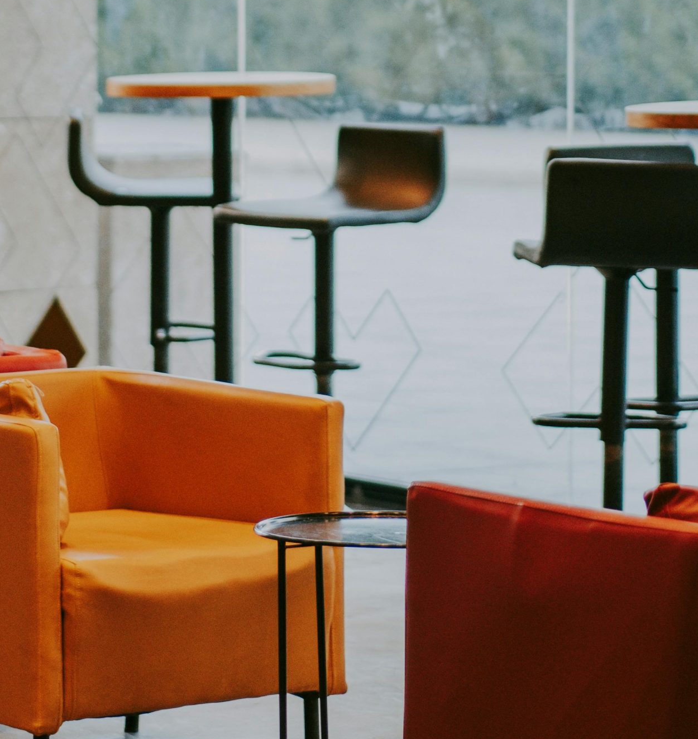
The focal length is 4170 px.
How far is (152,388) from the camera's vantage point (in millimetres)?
9055

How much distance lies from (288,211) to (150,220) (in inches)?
89.1

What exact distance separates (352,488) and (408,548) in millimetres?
7078

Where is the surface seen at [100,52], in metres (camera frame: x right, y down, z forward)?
(-0.92, -1.17, 15.31)

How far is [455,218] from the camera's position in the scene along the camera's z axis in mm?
13113

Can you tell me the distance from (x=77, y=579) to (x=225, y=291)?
4698 mm

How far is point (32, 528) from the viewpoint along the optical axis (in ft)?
25.3

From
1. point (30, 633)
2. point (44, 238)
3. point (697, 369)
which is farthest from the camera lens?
point (44, 238)

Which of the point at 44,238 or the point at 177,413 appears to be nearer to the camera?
the point at 177,413

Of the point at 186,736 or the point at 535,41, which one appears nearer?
the point at 186,736

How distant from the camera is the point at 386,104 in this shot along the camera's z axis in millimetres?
13462

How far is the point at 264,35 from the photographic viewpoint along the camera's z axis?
47.3ft

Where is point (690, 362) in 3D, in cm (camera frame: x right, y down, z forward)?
(98, -2, 1202)

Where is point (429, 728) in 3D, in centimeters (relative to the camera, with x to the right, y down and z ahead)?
(13, 57, 667)

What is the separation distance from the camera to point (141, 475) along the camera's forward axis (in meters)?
9.12

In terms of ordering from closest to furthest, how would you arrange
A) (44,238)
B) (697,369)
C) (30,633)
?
(30,633)
(697,369)
(44,238)

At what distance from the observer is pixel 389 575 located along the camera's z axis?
11922 mm

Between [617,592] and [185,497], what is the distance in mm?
2900

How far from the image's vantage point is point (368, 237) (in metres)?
13.7

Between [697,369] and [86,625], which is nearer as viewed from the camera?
[86,625]

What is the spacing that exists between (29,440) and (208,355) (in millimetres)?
7805

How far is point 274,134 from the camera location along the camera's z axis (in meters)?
14.3

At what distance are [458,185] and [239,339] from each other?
1915 mm
